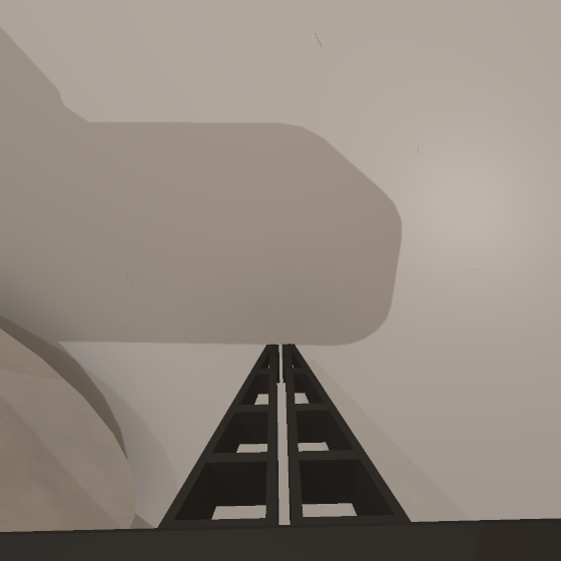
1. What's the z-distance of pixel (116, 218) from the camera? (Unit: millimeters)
~121 mm
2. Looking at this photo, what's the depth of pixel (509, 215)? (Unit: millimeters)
~117 mm
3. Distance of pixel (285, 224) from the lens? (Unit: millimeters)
~121 mm
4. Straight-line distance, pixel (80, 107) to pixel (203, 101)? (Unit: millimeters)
~34 mm
